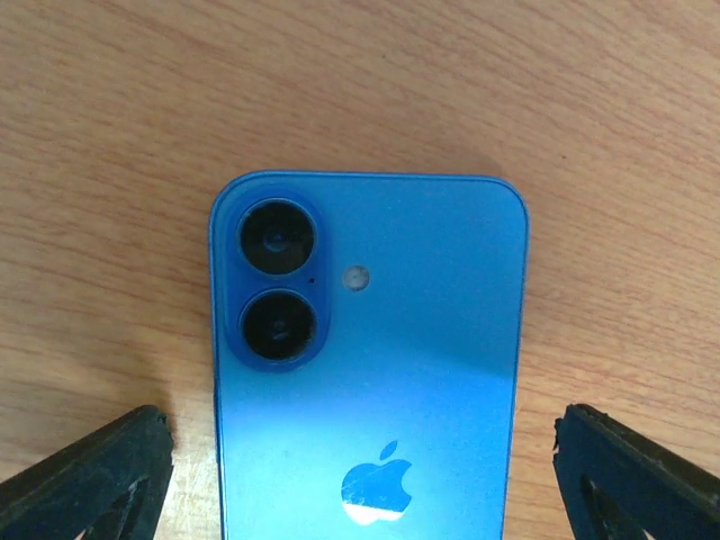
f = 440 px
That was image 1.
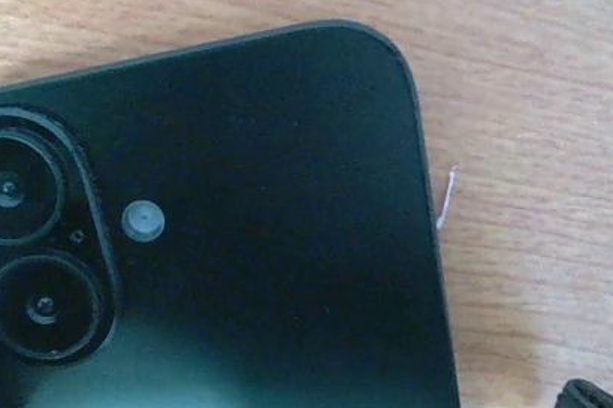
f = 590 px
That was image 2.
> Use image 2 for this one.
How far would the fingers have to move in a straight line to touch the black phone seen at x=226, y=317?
I'd put it at 1.8 centimetres.
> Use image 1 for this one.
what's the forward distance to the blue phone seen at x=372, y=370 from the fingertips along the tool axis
The blue phone seen at x=372, y=370: 0.8 centimetres.
